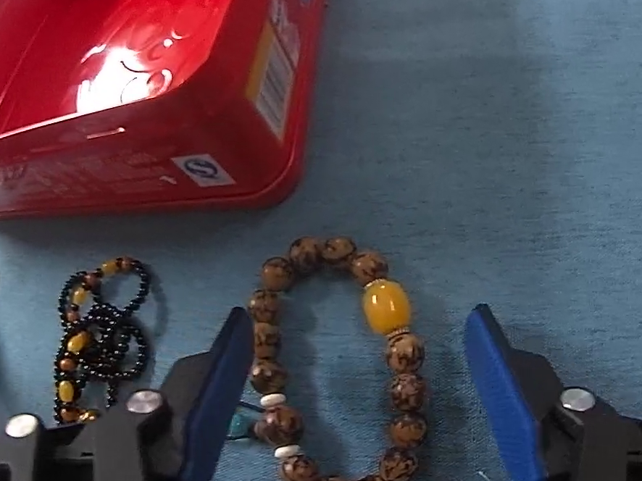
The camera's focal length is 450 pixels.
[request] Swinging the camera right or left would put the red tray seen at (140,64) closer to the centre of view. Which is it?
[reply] Left
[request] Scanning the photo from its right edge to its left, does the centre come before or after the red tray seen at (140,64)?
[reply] Before
